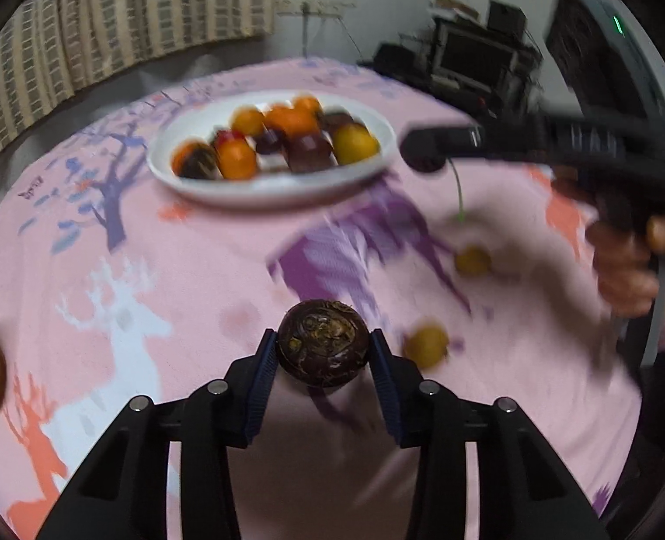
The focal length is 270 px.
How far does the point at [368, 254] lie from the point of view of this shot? ~18.5 cm
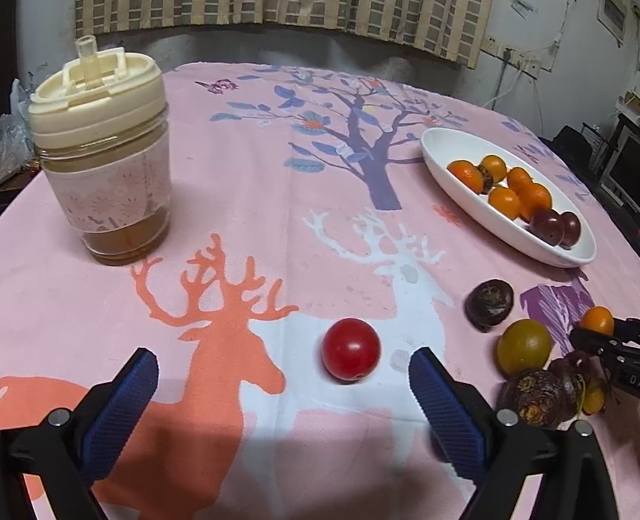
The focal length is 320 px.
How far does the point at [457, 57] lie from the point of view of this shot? ~85.3 cm
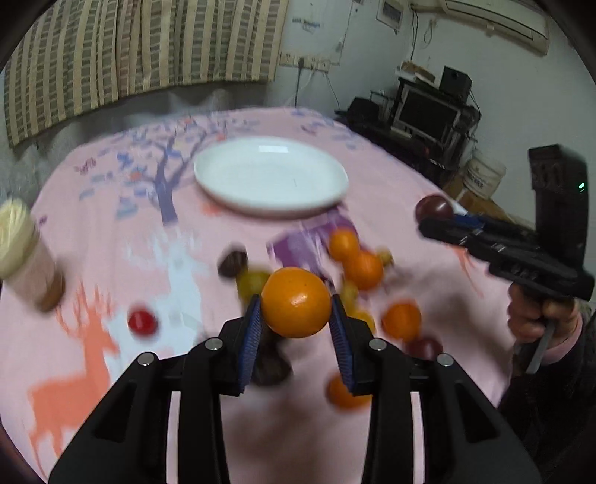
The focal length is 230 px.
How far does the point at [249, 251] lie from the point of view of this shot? ~26.4 cm
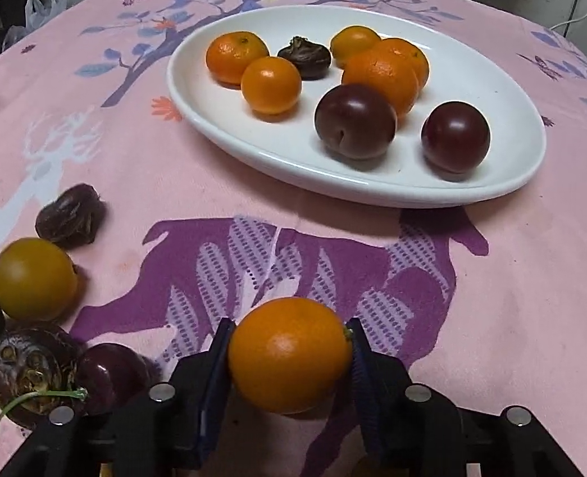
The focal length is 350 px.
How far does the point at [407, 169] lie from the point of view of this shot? ~17.8 cm
